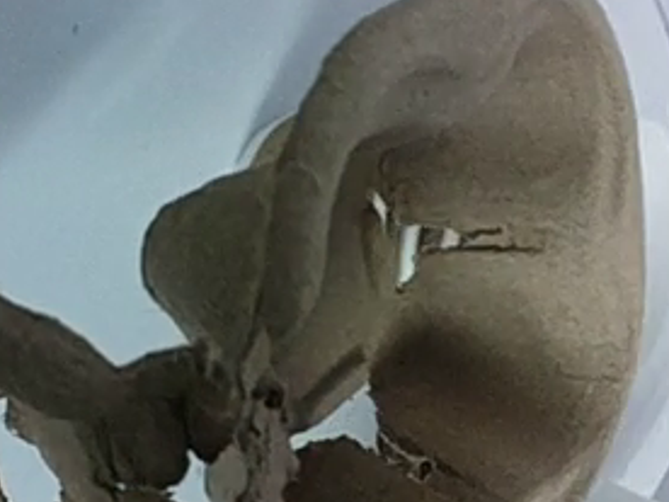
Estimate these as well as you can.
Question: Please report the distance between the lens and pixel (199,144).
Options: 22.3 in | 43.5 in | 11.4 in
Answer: 11.4 in

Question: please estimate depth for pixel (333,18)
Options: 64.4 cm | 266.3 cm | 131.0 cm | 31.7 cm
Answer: 31.7 cm

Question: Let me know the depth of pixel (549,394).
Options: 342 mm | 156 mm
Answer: 156 mm

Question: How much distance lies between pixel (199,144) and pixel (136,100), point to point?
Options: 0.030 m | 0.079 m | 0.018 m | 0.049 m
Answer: 0.030 m

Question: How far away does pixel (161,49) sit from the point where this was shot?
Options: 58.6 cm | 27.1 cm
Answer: 27.1 cm

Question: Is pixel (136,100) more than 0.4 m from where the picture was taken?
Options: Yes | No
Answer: No

